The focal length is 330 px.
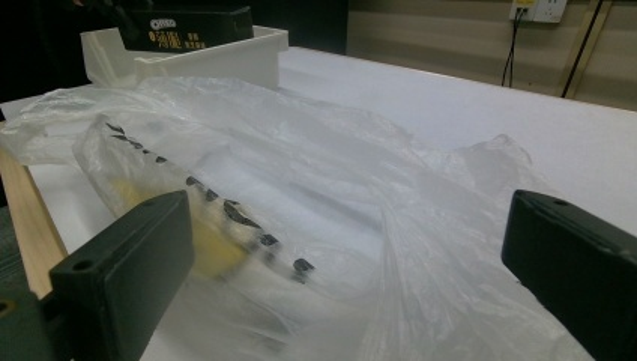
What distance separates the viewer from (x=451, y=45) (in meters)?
1.452

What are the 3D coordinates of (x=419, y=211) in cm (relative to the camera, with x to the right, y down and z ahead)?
(7.6, 2.3, 24.3)

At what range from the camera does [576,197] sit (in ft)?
0.819

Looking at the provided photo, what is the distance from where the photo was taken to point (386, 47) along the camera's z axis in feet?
5.418

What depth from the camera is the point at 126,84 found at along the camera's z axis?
1.787ft

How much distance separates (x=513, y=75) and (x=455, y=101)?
46.91 inches

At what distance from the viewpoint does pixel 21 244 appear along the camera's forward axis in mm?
258

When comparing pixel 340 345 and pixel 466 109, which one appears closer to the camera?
pixel 340 345

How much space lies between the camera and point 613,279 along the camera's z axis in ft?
0.200

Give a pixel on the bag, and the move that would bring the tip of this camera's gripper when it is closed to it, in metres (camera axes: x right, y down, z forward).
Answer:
(301, 173), offset (-0.024, -0.012, 0.179)

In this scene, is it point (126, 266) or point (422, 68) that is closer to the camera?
point (126, 266)

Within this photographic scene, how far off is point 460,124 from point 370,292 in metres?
0.251

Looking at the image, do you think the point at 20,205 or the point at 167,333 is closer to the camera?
the point at 167,333

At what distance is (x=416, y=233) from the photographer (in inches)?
8.80

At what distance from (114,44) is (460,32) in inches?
53.15

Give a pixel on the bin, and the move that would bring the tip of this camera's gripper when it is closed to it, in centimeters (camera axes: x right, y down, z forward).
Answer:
(218, 63), offset (-12.8, -14.6, 27.8)

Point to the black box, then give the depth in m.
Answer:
(187, 26), 0.420 m

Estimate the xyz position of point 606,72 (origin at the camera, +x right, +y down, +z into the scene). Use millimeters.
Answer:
(1049, -390, 1181)

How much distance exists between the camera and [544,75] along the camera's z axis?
4.249 feet

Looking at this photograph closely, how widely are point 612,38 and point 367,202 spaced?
1.414 m
